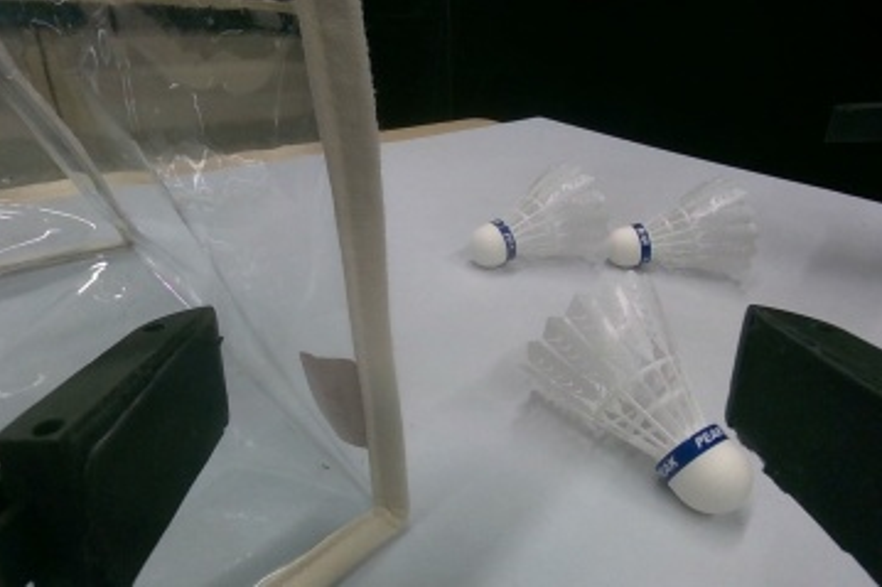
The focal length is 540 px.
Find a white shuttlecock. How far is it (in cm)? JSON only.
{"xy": [603, 367], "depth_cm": 19.0}
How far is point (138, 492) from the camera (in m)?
0.061
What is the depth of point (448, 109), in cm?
131.2
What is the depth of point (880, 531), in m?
0.066
